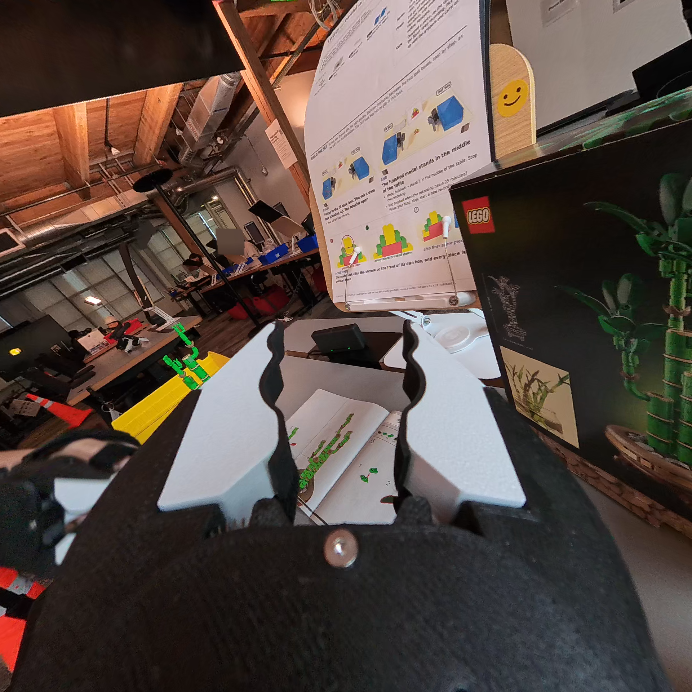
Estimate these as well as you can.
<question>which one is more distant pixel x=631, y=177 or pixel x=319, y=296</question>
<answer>pixel x=319, y=296</answer>
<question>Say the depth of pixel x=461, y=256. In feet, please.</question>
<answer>approximately 1.1 ft</answer>
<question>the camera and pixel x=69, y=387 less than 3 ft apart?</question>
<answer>nope</answer>
